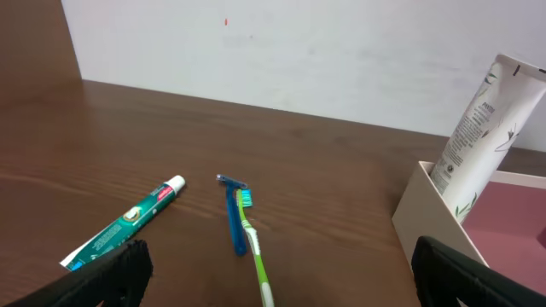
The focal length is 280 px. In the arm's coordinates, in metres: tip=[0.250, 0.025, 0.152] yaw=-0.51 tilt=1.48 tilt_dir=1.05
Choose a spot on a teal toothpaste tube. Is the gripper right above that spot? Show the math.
Teal toothpaste tube: at (120, 230)
Where the gripper would land: below the picture
Gap right in the picture ≈ -0.139 m
Gap up in the picture ≈ 0.135 m
Picture right, in the arm's axes = (cos(yaw), sin(yaw)) = (cos(-0.51), sin(-0.51)) = (0.873, -0.488)
Picture up, in the arm's axes = (-sin(yaw), cos(yaw)) = (0.488, 0.873)
Move = gap right × picture right + gap up × picture up = -0.139 × (0.873, -0.488) + 0.135 × (0.488, 0.873) = (-0.055, 0.186) m
Target = tip + move = (0.250, 0.025) + (-0.055, 0.186) = (0.195, 0.211) m
Distance to move = √((-0.055)² + 0.186²) = 0.194 m
Lined up (within 0.02 m)? 0.194 ≥ 0.02, so no
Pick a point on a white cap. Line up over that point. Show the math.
White cap: at (177, 182)
Where the gripper would land: below the picture
Gap right in the picture ≈ -0.104 m
Gap up in the picture ≈ 0.213 m
Picture right, in the arm's axes = (cos(yaw), sin(yaw)) = (cos(-0.51), sin(-0.51)) = (0.873, -0.488)
Picture up, in the arm's axes = (-sin(yaw), cos(yaw)) = (0.488, 0.873)
Move = gap right × picture right + gap up × picture up = -0.104 × (0.873, -0.488) + 0.213 × (0.488, 0.873) = (0.013, 0.237) m
Target = tip + move = (0.250, 0.025) + (0.013, 0.237) = (0.263, 0.262) m
Distance to move = √(0.013² + 0.237²) = 0.237 m
Already lined up (within 0.02 m)? 0.237 ≥ 0.02, so no
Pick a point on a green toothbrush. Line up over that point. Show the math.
Green toothbrush: at (243, 193)
Where the gripper would land: below the picture
Gap right in the picture ≈ -0.020 m
Gap up in the picture ≈ 0.214 m
Picture right, in the arm's axes = (cos(yaw), sin(yaw)) = (cos(-0.51), sin(-0.51)) = (0.873, -0.488)
Picture up, in the arm's axes = (-sin(yaw), cos(yaw)) = (0.488, 0.873)
Move = gap right × picture right + gap up × picture up = -0.020 × (0.873, -0.488) + 0.214 × (0.488, 0.873) = (0.087, 0.197) m
Target = tip + move = (0.250, 0.025) + (0.087, 0.197) = (0.337, 0.222) m
Distance to move = √(0.087² + 0.197²) = 0.215 m
Already lined up (within 0.02 m)? 0.215 ≥ 0.02, so no
